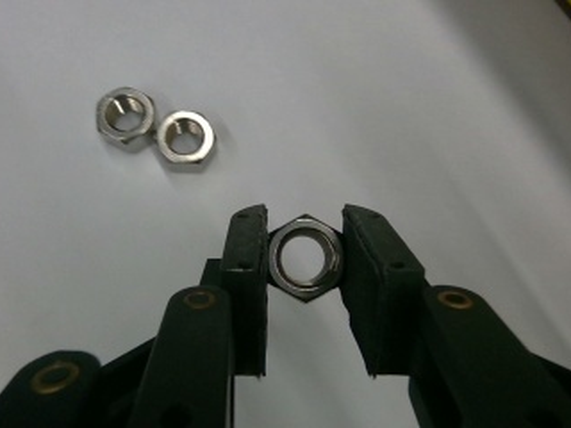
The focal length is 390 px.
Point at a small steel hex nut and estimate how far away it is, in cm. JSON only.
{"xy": [124, 100], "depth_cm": 14.9}
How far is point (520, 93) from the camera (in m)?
0.17
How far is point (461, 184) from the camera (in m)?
0.16
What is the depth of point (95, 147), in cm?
15.2
